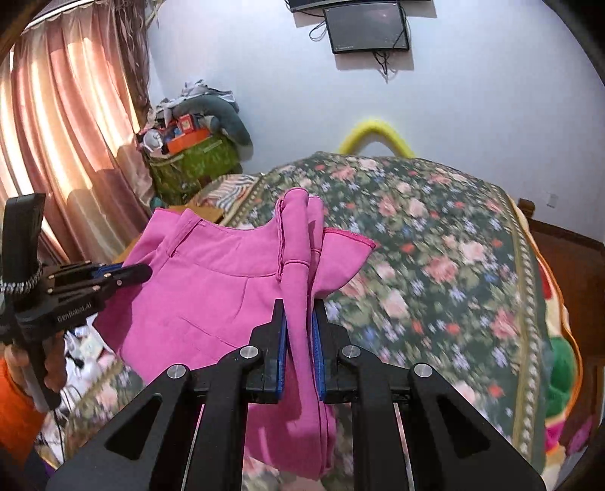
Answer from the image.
Determine the distance from the spot at pixel (141, 310) to the spot at pixel (464, 234). Measure in inches. Reply in plain English. -> Approximately 20.3 inches.
In this picture, how far from the camera is the pants at (204, 298)? Measure in inches. Reply in plain English. -> 6.8 inches.
